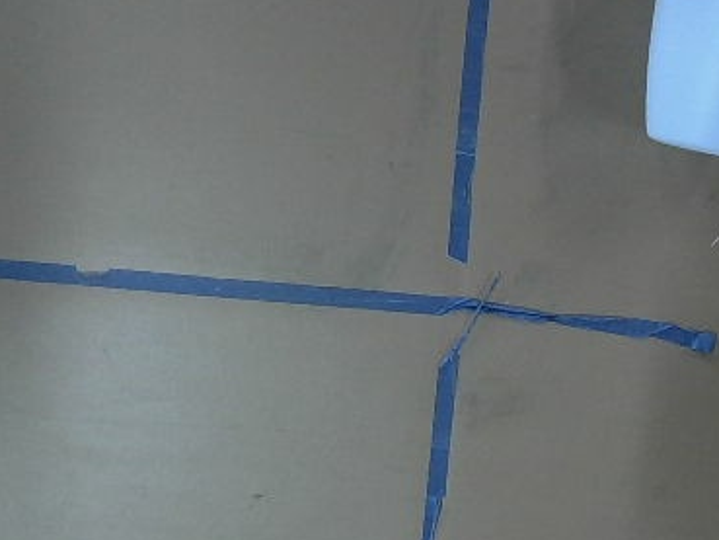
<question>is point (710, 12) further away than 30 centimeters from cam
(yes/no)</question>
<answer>Yes.</answer>
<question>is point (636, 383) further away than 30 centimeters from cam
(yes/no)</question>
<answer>Yes.</answer>
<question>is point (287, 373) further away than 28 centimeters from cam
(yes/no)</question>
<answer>Yes.</answer>
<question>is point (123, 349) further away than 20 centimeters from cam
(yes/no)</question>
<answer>Yes.</answer>
